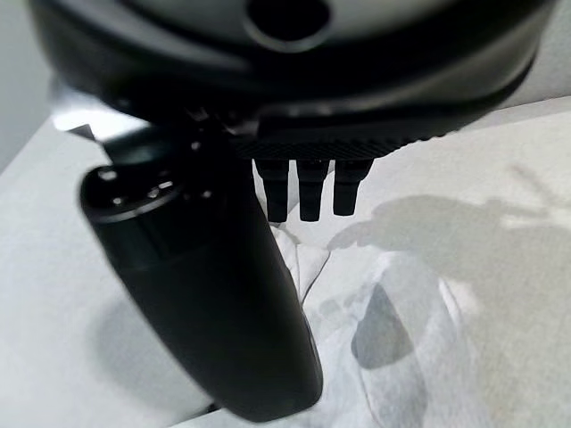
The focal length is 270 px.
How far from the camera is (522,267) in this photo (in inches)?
8.76

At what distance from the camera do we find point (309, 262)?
1.227 feet

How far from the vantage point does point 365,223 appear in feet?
1.227

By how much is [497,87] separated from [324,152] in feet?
0.133

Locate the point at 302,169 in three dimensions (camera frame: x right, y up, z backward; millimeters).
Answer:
(11, 31, -157)

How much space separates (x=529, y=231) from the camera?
23.1cm

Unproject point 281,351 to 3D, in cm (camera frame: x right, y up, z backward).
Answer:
(-0.1, -2.9, -6.2)

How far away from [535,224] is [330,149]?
25.9 cm

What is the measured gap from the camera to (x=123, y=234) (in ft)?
0.146

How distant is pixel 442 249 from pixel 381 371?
0.458 ft

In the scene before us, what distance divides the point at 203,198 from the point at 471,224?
11.82 inches

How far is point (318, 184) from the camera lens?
0.549 ft

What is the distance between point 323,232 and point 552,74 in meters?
0.305

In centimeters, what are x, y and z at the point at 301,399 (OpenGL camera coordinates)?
(0.4, -4.6, -7.1)

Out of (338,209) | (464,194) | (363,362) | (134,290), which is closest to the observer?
(134,290)

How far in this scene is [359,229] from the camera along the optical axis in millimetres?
375

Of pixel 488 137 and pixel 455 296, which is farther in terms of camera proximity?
pixel 488 137

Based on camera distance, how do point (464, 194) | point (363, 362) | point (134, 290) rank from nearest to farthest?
point (134, 290), point (363, 362), point (464, 194)

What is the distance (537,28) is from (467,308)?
0.745 ft

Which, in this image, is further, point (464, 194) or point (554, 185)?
point (464, 194)

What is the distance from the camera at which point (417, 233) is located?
30.9 cm

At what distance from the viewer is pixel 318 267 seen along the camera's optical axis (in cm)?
36.2

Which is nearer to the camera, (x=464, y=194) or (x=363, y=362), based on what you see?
(x=363, y=362)
